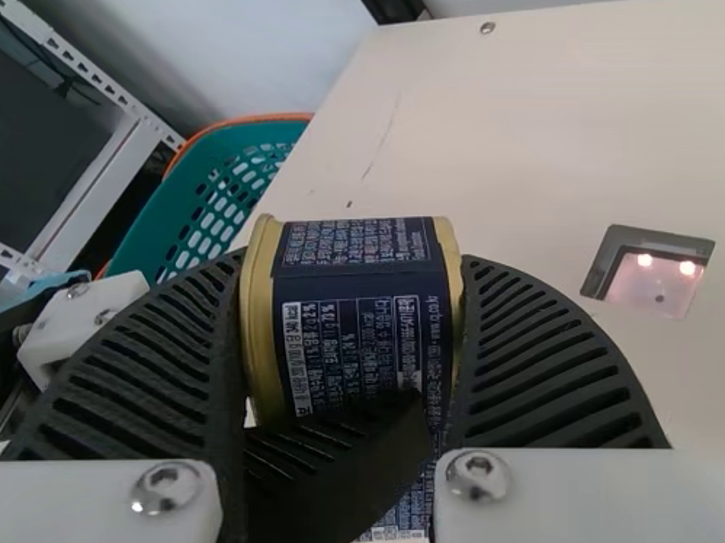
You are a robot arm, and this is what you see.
- What is the depth separation between point (452,134) and point (60,22), the farther of the two in cm?
- It's 89.7 centimetres farther away.
- Which is more close to camera, point (161,83) or point (67,196)?
- Closer: point (67,196)
- Check whether the distance from the camera to point (276,524) exceeds 20 centimetres. Answer yes or no.
- no
- What's the distance to point (211,404) from the camera position in cm?
- 8.4 centimetres, roughly.
- please estimate depth for point (173,317)
I need it in cm.
- That's 10.5 centimetres.
